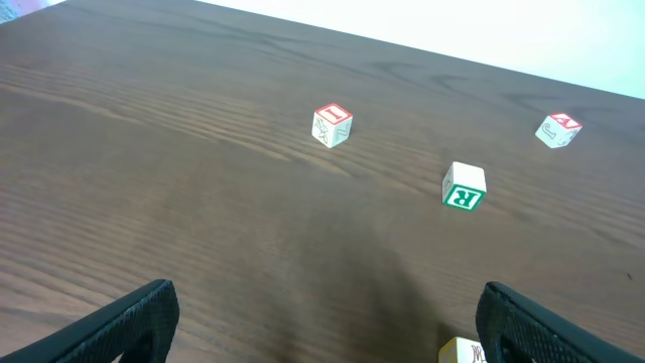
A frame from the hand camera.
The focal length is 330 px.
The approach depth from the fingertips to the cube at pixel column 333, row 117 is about 259mm.
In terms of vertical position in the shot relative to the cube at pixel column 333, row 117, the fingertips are further down.
